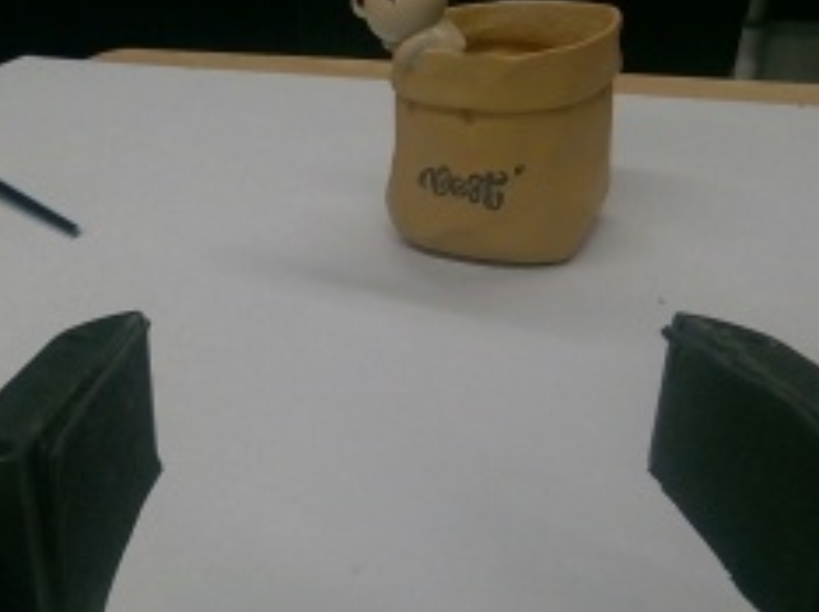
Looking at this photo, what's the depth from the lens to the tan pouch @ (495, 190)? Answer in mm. 258 millimeters
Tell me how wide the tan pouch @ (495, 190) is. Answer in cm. 7.3 centimeters
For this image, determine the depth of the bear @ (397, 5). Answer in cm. 24.2 centimeters
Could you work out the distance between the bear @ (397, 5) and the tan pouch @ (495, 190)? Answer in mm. 68 millimeters
